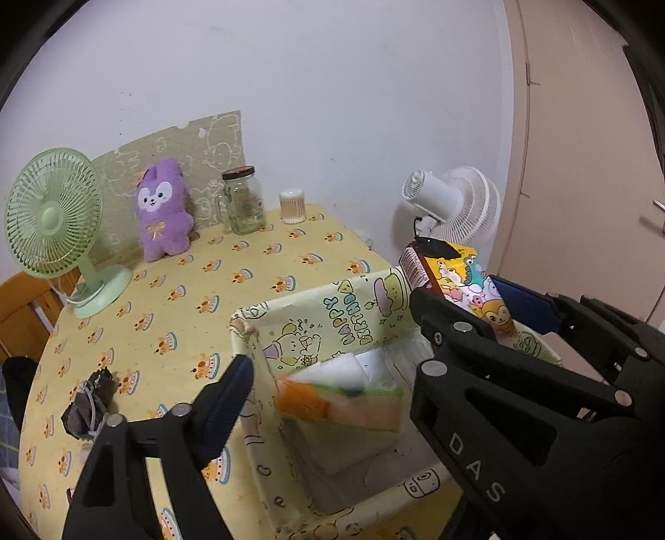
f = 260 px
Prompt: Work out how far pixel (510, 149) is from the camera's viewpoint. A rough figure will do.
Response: about 78 cm

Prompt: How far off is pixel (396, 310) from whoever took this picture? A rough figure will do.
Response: about 23 cm

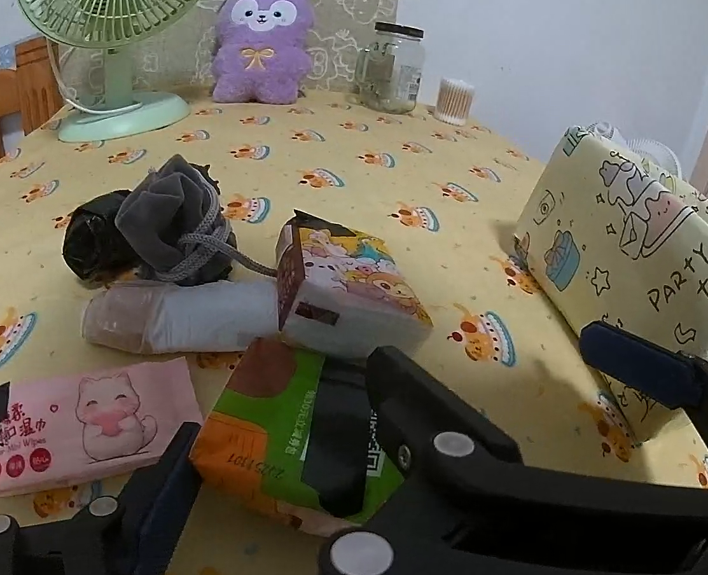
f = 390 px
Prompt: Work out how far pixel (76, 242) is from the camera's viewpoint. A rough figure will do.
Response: about 15 cm

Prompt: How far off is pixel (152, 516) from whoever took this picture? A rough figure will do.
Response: about 6 cm

